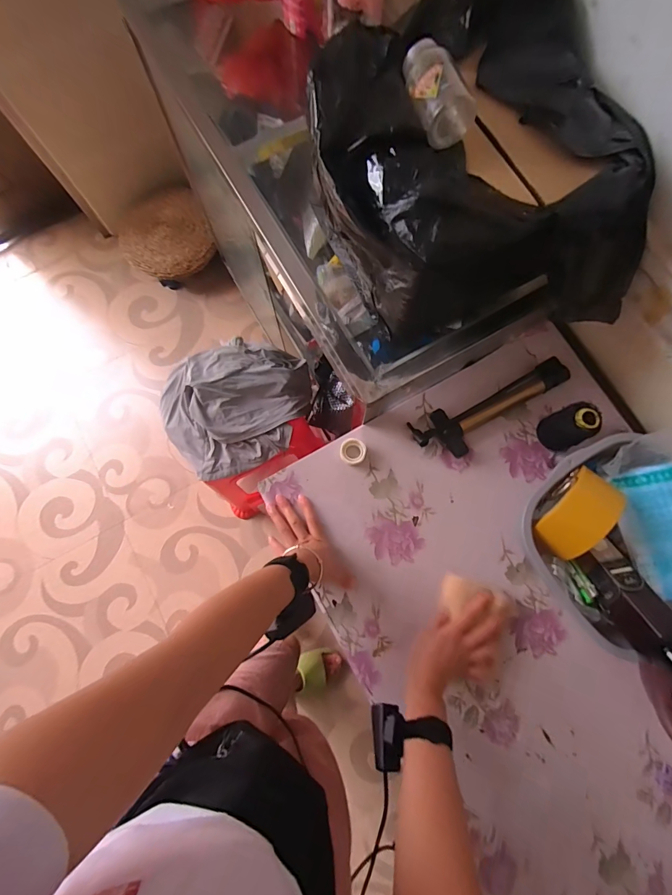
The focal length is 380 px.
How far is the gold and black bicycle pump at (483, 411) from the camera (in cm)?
63.7
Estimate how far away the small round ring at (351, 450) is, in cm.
63.6
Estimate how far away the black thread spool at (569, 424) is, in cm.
59.7
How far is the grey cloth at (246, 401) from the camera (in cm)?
93.5
